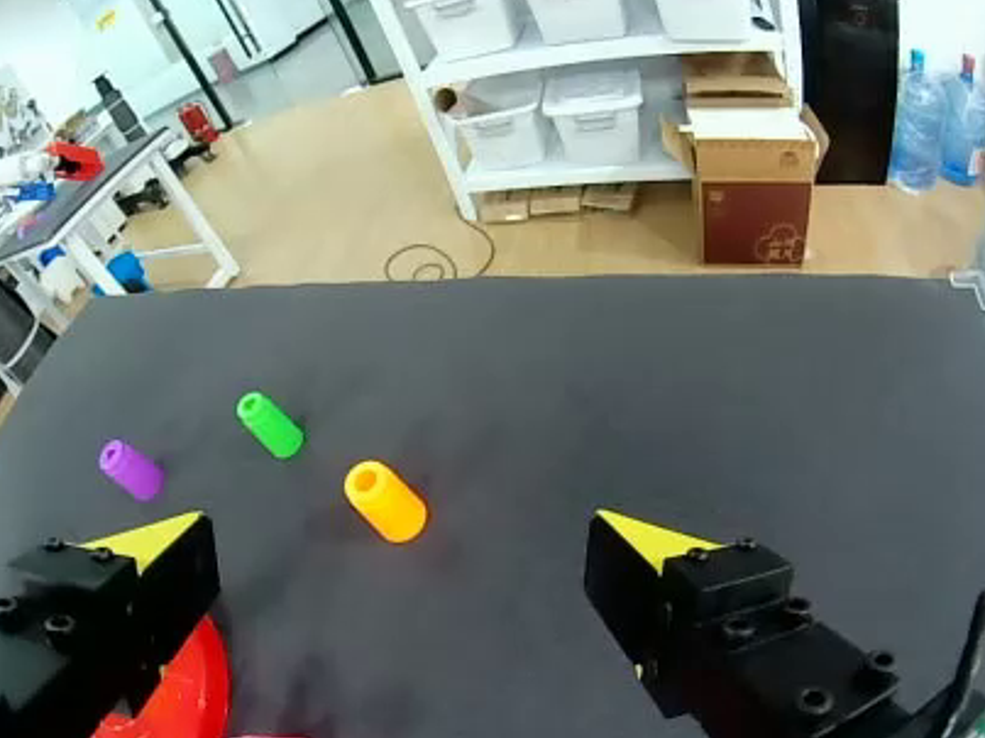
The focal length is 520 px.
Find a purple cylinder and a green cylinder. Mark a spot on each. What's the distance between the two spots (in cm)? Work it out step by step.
Purple cylinder: at (140, 477), depth ≈ 40.2 cm
Green cylinder: at (260, 411), depth ≈ 36.9 cm
Gap across the image ≈ 14.7 cm
Depth gap = 40.2 - 36.9 = 3.3 cm
Total distance = √(gap across the image² + depth gap²) = √(14.7² + 3.3²) = 15.1 cm
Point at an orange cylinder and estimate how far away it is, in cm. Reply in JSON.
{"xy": [389, 504], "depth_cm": 29.1}
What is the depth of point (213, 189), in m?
3.197
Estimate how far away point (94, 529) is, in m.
0.411
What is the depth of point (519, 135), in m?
1.671
